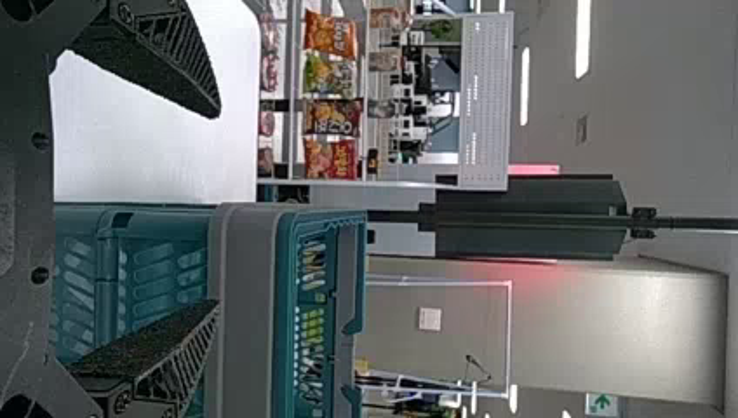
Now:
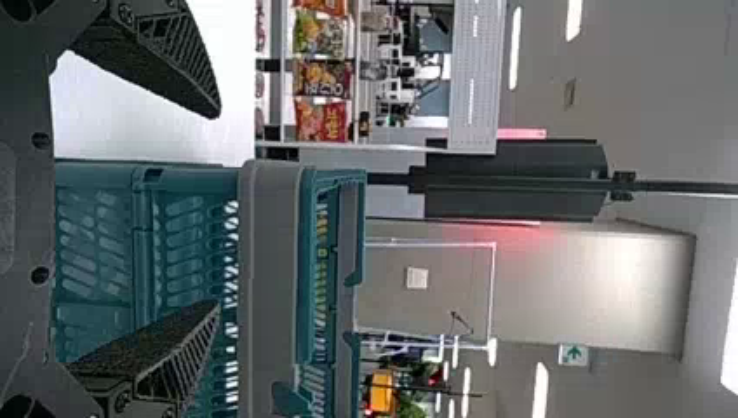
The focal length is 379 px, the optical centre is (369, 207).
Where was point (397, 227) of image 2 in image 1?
[411, 265]
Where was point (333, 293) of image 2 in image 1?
[331, 341]
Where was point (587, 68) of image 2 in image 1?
[598, 104]
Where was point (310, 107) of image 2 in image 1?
[319, 145]
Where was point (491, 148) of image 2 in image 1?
[503, 185]
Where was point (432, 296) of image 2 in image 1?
[446, 339]
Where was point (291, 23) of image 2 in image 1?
[302, 64]
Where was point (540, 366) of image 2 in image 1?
[565, 415]
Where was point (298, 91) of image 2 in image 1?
[307, 129]
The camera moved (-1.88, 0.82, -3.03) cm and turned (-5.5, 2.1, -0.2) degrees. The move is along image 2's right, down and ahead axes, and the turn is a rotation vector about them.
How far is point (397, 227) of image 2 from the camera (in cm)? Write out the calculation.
Match in image 1: (411, 265)
Lens distortion: small
Without the rotation = (411, 265) rotated by (5.5, -2.1, 0.2) degrees = (396, 228)
Shift in x = 396 - 397 = -1 px, too small to triangulate
Depth ≈ 232.3 cm
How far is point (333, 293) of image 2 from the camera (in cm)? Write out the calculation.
Match in image 1: (331, 341)
Lens distortion: small
Without the rotation = (331, 341) rotated by (5.5, -2.1, 0.2) degrees = (318, 302)
Shift in x = 318 - 333 = -15 px
Pixels from centre = 318 - 369 = -51 px
Depth = (focal length * move right - pixels from centre * move ahead) / shift = (379 * (-1.88) - (-51) * (-3.03)) / (-15) = (-712.52 - 154.53) / (-15) = -867.05 / (-15) = 57.8 cm
